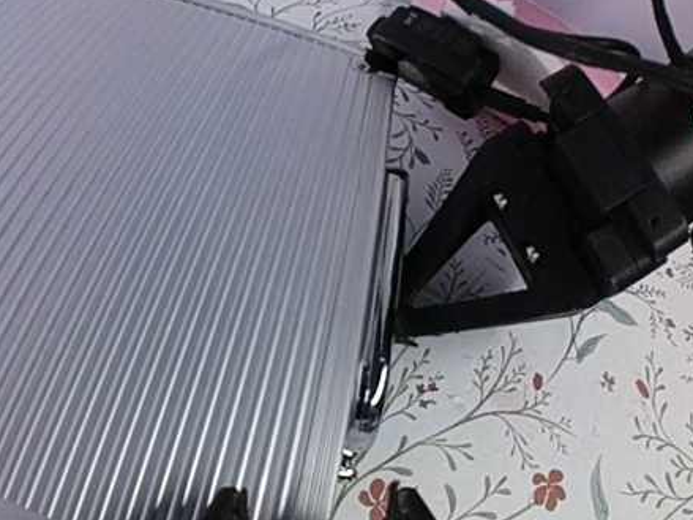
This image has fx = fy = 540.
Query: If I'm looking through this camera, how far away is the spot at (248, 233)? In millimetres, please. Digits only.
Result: 139
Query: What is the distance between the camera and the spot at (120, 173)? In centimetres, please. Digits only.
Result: 13
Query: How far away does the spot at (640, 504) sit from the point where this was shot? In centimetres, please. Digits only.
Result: 20
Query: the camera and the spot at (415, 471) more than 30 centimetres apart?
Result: no
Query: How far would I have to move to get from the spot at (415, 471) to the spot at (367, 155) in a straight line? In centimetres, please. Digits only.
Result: 11
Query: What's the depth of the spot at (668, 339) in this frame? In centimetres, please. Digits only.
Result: 27
